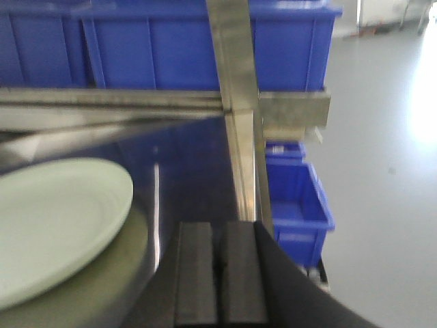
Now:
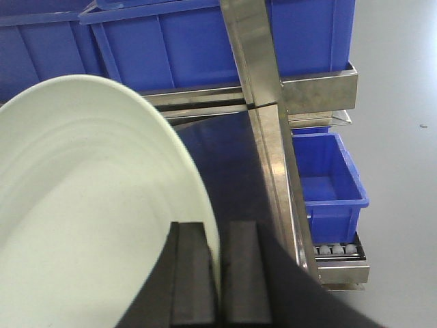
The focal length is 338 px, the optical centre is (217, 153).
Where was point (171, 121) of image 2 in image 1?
[148, 119]
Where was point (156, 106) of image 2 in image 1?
[135, 105]
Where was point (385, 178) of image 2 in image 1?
[352, 213]
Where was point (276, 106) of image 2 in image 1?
[251, 113]
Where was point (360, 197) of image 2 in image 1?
[327, 221]
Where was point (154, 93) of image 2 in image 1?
[136, 93]
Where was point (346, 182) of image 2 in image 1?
[314, 208]
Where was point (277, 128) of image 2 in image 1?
[250, 131]
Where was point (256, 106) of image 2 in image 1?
[233, 113]
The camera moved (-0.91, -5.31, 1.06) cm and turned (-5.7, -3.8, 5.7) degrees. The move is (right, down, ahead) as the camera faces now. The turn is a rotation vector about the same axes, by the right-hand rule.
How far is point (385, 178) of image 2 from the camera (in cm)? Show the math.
Match in image 1: (352, 213)
Lens distortion: small
Corrected for the turn = (352, 213) rotated by (5.7, 3.8, -5.7) degrees = (381, 165)
Parallax in y = 165 - 178 = -13 px
Pixels from centre = 165 - 153 = 12 px
Depth = (focal length × move down - pixels from centre × move ahead) / parallax = (338 × (-5.31) - 12 × 1.06) / (-13) = (-1794.78 - 12.72) / (-13) = -1807.5 / (-13) = 139.0 cm
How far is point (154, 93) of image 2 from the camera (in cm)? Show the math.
Match in image 1: (136, 93)
Lens distortion: small
Corrected for the turn = (136, 93) rotated by (5.7, 3.8, -5.7) degrees = (151, 66)
Parallax in y = 66 - 93 = -27 px
Pixels from centre = 66 - 153 = -87 px
Depth = (focal length × move down - pixels from centre × move ahead) / parallax = (338 × (-5.31) - (-87) × 1.06) / (-27) = (-1794.78 - (-92.22)) / (-27) = -1702.56 / (-27) = 63.1 cm
